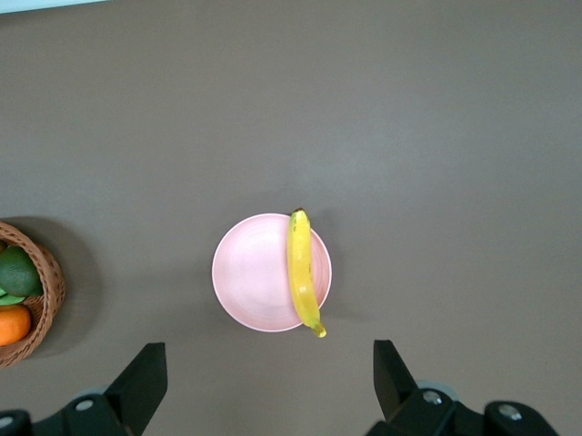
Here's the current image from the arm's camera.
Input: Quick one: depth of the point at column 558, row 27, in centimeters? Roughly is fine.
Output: about 57 cm
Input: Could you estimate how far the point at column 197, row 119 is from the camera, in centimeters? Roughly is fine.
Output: about 60 cm
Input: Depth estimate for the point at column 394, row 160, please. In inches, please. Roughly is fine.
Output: about 23 in
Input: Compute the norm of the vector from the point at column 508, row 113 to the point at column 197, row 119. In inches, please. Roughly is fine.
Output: about 21 in
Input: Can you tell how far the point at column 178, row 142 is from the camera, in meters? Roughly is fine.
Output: about 0.60 m
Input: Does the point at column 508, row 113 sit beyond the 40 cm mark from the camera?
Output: yes
